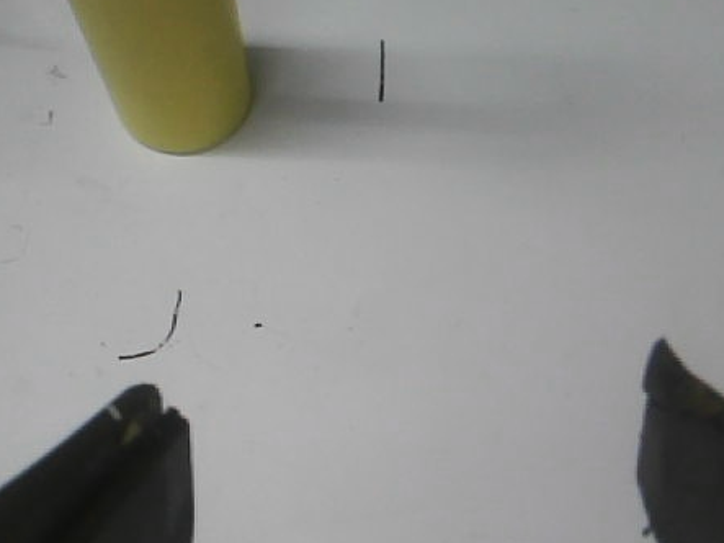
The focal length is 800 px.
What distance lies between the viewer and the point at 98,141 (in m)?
0.376

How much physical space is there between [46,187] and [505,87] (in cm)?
22.2

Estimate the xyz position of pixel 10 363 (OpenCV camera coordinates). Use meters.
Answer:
(-0.140, 0.036, 0.334)

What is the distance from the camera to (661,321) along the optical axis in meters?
0.348

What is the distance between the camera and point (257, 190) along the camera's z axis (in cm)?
36.9

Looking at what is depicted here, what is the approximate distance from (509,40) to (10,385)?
283mm

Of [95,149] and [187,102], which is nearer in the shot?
[187,102]

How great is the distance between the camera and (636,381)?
337mm

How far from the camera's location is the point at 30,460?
1.047 feet

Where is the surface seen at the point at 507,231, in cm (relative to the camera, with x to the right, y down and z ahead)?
(6.7, -1.8, 36.5)

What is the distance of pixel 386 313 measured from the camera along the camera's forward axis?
34.7 centimetres

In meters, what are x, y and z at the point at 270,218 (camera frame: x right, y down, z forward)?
(-0.041, -0.024, 0.364)

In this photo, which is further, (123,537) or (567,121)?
(567,121)

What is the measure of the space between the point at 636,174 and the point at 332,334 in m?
0.165

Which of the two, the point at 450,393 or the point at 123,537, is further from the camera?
the point at 450,393

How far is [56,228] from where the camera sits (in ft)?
1.174

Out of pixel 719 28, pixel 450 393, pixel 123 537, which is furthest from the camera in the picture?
pixel 719 28

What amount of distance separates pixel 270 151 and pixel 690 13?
23.8 cm

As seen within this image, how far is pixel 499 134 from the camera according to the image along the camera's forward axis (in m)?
0.386

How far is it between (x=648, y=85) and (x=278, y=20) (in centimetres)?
19.2

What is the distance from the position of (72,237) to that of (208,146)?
7.1 cm

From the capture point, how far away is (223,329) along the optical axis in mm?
342

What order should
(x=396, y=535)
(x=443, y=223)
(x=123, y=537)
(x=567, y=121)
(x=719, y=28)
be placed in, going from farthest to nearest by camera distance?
(x=719, y=28) > (x=567, y=121) > (x=443, y=223) > (x=396, y=535) > (x=123, y=537)
